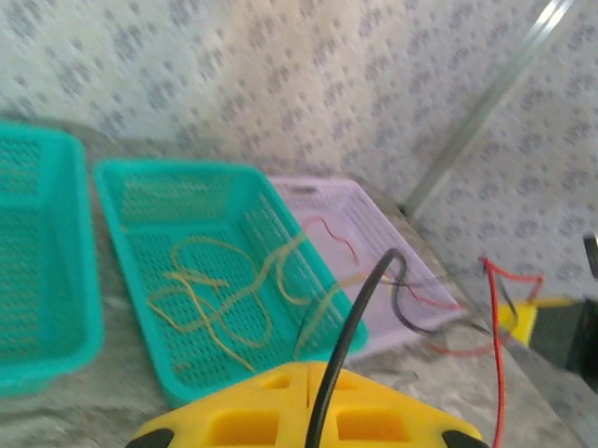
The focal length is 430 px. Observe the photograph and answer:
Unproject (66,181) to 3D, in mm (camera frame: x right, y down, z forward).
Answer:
(-296, -54, 539)

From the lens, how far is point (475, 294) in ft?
3.088

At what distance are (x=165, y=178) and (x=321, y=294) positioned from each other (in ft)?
0.913

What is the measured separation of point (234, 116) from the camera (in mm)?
706

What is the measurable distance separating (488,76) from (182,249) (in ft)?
2.325

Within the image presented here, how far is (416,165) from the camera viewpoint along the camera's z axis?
39.34 inches

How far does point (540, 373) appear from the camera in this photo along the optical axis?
81.5 centimetres

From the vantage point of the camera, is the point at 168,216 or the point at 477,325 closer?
the point at 168,216

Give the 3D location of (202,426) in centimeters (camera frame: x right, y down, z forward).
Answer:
(-1.5, 3.1, 6.5)

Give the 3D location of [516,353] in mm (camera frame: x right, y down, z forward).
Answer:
(443, 264, 855)

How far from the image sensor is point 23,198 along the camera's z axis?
1.878 ft

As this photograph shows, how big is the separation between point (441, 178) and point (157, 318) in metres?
0.746

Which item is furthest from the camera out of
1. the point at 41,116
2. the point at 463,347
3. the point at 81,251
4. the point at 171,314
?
the point at 463,347

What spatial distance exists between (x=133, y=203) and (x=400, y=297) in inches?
18.65

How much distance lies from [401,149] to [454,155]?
13.8 cm

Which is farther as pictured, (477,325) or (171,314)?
(477,325)

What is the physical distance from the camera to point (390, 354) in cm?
66.4

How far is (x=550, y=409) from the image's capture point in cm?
72.7

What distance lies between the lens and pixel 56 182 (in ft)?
1.858

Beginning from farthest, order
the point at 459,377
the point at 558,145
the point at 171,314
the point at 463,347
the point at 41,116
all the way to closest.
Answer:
the point at 558,145 → the point at 463,347 → the point at 459,377 → the point at 41,116 → the point at 171,314

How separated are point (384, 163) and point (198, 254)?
0.493m

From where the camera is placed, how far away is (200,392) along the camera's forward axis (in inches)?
14.96
